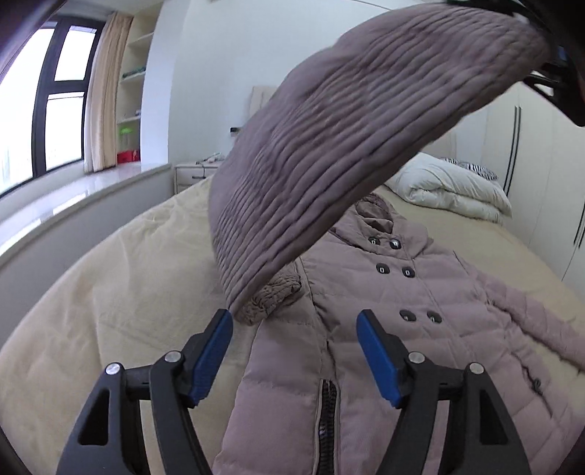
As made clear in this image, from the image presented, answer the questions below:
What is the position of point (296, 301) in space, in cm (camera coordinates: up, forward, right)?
(-7.4, 25.5, 0.5)

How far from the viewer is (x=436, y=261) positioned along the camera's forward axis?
392 mm

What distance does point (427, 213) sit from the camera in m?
0.840

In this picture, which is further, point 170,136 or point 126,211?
point 170,136

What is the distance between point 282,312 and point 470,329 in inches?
11.58

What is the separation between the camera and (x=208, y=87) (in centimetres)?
157.8

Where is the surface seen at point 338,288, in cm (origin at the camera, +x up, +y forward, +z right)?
(-7.0, 30.1, 6.4)

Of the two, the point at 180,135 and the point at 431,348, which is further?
the point at 180,135

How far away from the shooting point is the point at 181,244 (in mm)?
377

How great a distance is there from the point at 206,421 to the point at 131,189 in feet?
4.810

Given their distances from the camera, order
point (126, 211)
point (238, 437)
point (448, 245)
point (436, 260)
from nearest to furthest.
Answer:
point (238, 437) → point (436, 260) → point (448, 245) → point (126, 211)

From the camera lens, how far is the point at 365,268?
35.2cm

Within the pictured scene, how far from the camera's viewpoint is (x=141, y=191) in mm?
1255

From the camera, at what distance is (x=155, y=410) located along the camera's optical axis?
4.1 cm

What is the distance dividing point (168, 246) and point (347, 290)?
313mm

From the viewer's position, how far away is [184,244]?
0.379 meters

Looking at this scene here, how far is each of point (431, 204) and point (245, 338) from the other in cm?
101.3

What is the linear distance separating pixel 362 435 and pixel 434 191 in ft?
3.457

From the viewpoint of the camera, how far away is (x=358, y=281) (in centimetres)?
32.0

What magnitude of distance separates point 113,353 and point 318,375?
0.210m

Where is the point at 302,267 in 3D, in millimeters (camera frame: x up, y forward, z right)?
(-45, 333, 16)

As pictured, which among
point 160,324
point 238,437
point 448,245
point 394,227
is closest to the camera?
point 238,437

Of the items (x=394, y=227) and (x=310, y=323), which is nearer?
(x=310, y=323)
